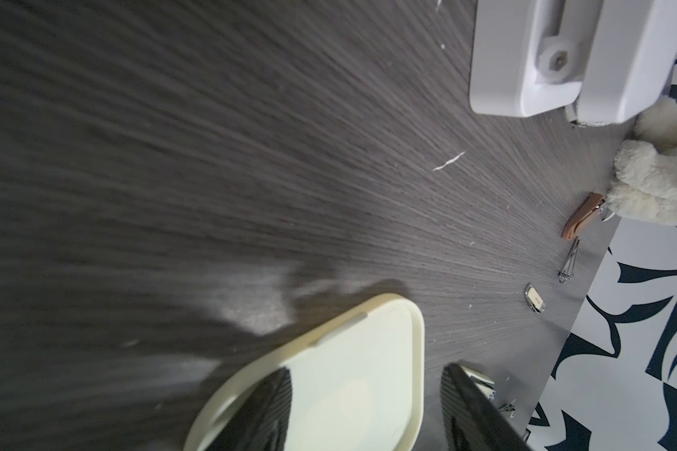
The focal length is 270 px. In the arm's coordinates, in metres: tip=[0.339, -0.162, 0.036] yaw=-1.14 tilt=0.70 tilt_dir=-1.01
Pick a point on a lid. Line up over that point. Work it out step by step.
Lid: at (354, 363)
Going straight down, the gripper lands at: (332, 351)
Gap right in the image: about 0.011 m
Gap up in the image: about -0.013 m
Image right, in the arm's axes = (cos(yaw), sin(yaw)) = (cos(-1.14), sin(-1.14)) = (0.418, -0.909)
Image up, in the arm's axes = (-sin(yaw), cos(yaw)) = (0.909, 0.418)
Move = gap right * image right + gap up * image up = 0.011 * (0.418, -0.909) + (-0.013) * (0.909, 0.418) = (-0.007, -0.015) m
New position = tip + move = (0.339, -0.162) + (-0.007, -0.015) = (0.332, -0.177) m
Distance to move = sqrt((-0.007)^2 + (-0.015)^2) = 0.017 m
Lined up to begin with (within 0.02 m)? 0.017 < 0.02, so yes
